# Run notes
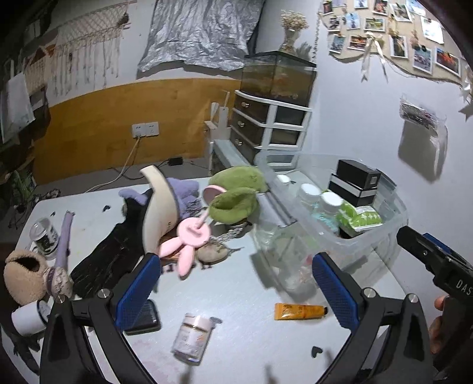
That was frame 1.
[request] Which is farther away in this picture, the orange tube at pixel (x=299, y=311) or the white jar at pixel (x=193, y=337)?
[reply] The orange tube.
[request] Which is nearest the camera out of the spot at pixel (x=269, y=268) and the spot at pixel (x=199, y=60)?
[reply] The spot at pixel (x=269, y=268).
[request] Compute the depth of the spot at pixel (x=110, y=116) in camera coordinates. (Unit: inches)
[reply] 30.9 inches.
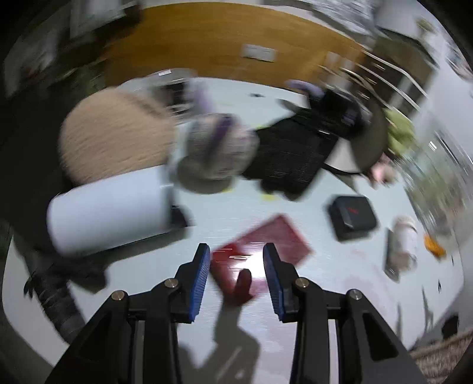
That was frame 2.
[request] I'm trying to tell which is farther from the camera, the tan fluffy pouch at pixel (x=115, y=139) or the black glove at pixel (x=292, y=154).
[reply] The black glove.
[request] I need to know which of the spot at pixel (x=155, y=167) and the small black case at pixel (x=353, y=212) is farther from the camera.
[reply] The small black case at pixel (x=353, y=212).
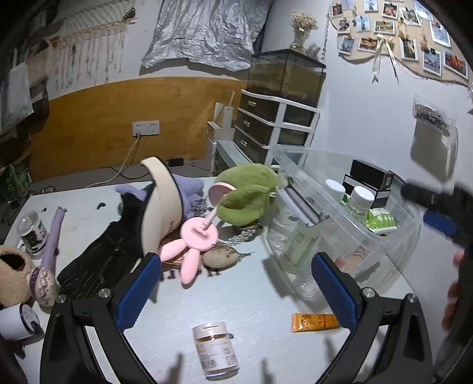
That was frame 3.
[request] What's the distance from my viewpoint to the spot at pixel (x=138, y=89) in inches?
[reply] 29.2 inches.
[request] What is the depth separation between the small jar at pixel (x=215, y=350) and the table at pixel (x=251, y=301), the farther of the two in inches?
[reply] 4.3 inches.
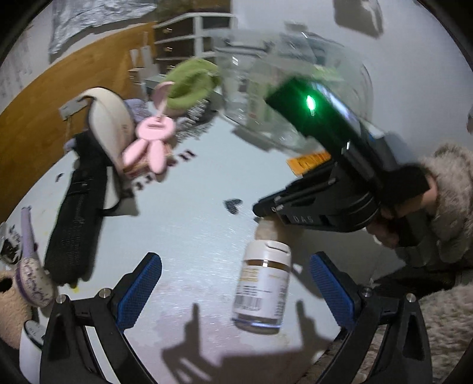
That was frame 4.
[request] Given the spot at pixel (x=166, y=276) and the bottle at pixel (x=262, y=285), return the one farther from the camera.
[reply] The spot at pixel (x=166, y=276).
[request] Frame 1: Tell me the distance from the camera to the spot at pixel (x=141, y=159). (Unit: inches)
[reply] 39.8 inches.
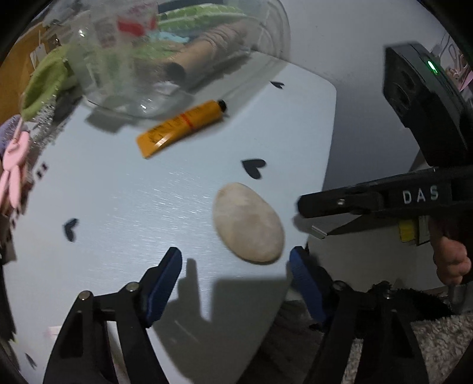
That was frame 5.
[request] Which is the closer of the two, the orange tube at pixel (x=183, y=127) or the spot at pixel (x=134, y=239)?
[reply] The spot at pixel (x=134, y=239).
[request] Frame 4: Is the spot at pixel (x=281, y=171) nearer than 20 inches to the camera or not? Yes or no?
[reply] Yes.
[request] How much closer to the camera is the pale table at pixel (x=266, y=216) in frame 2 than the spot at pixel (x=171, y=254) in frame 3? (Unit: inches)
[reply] 3.3 inches.
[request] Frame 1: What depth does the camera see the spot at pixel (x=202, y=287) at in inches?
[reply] 13.0 inches.
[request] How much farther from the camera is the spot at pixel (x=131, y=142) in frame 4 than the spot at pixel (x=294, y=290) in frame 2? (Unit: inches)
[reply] 7.6 inches.
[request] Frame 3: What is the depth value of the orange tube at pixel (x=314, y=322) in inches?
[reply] 9.5 inches.
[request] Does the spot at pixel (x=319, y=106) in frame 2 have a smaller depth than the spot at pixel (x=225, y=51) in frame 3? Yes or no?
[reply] Yes.
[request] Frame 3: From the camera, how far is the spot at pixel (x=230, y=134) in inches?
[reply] 35.1 inches.
